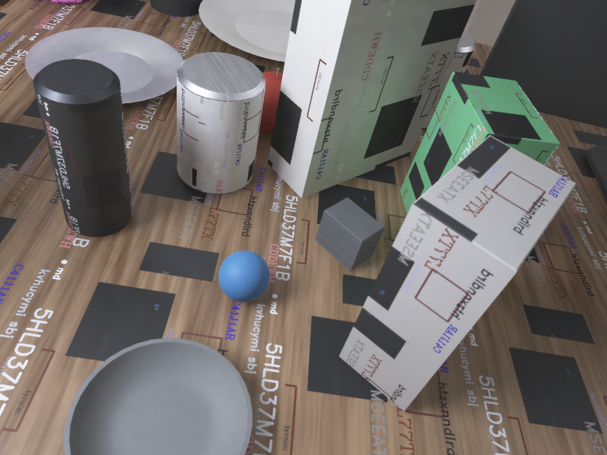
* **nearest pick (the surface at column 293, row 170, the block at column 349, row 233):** block at column 349, row 233
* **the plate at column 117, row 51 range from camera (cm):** 59.2
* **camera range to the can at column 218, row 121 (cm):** 39.4
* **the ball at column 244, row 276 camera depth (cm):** 35.4
